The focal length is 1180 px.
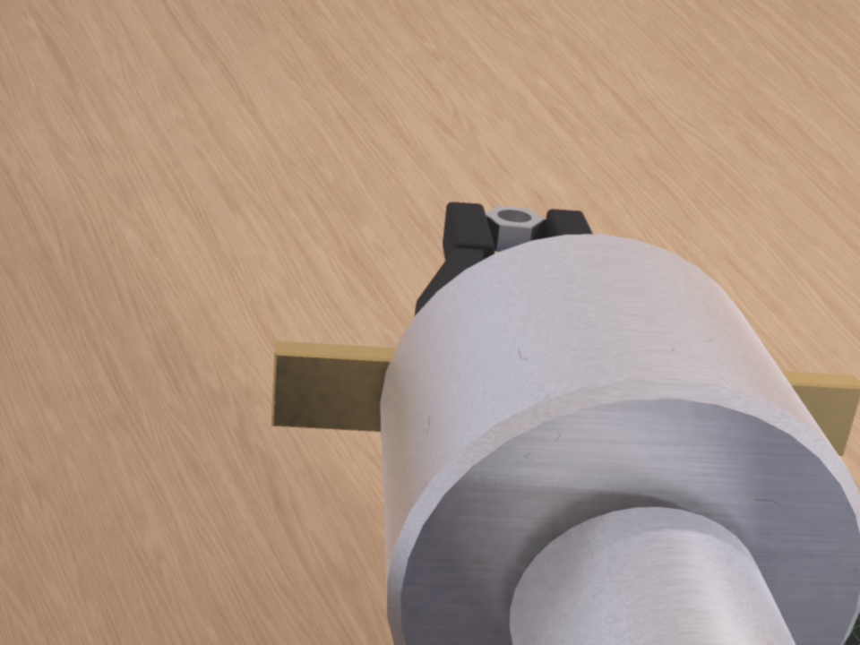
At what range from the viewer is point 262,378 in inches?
72.18

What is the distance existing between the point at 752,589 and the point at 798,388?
0.299 feet

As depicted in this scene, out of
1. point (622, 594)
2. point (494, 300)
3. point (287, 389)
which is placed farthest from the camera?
point (287, 389)

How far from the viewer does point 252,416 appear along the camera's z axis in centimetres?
178.8

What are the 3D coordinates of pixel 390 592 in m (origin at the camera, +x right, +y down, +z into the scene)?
(-0.007, 0.044, 0.194)

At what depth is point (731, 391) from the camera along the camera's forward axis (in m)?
0.181

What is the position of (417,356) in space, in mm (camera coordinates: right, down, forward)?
(-2, 6, 224)

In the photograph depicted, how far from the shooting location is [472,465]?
18.2cm

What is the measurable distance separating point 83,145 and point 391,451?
6.681 ft

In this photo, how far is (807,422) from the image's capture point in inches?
7.40

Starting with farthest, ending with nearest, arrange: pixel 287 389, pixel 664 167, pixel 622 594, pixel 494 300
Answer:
1. pixel 664 167
2. pixel 287 389
3. pixel 494 300
4. pixel 622 594

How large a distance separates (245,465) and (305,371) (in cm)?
152.1

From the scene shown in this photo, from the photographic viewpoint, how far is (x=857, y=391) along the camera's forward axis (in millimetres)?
255

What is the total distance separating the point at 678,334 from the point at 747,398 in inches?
0.73

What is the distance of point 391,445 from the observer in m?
0.216

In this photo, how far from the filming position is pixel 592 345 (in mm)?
191

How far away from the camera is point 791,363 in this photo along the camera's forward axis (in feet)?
6.343

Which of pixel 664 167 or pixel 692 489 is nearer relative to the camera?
pixel 692 489

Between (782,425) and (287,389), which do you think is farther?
(287,389)

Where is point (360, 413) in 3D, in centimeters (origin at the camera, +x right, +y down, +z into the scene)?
(-1.5, 1.9, 25.1)

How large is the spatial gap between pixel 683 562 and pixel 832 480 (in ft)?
0.107

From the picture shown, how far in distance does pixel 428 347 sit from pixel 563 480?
4.8 cm
